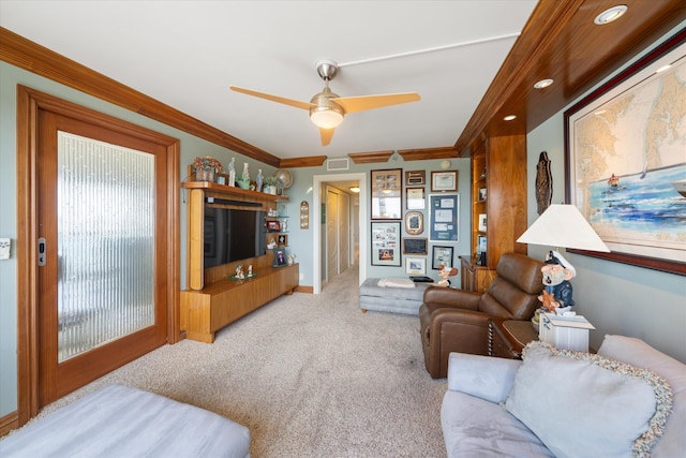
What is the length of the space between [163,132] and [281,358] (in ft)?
8.40

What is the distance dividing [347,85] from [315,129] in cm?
111

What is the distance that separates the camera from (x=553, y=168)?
2.19 m

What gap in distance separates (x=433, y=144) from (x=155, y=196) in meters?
3.57

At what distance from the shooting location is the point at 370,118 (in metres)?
2.72

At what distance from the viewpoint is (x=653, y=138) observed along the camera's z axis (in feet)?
4.11

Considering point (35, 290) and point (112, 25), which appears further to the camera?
point (35, 290)

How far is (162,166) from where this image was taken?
8.54 feet

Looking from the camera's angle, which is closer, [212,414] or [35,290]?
[212,414]

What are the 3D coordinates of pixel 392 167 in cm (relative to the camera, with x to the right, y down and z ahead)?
(84, -102, 419)

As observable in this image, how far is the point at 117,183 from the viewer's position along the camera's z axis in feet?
7.24

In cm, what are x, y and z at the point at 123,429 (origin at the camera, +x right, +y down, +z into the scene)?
(-91, 83, 104)

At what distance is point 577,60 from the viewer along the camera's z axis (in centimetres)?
148

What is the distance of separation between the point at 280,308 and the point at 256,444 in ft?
7.69

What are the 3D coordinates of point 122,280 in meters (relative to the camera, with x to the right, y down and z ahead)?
(-1.99, 0.47, 2.26)

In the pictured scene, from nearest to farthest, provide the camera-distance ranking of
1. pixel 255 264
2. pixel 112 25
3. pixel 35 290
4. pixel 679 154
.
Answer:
1. pixel 679 154
2. pixel 112 25
3. pixel 35 290
4. pixel 255 264

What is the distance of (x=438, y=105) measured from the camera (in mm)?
2422

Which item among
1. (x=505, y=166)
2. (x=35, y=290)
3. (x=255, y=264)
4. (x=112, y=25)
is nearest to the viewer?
(x=112, y=25)

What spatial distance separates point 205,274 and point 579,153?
376cm

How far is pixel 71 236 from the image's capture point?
1.92 metres

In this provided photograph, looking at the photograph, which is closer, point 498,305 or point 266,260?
point 498,305

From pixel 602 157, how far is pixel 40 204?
3770 millimetres

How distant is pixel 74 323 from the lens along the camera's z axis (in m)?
1.95
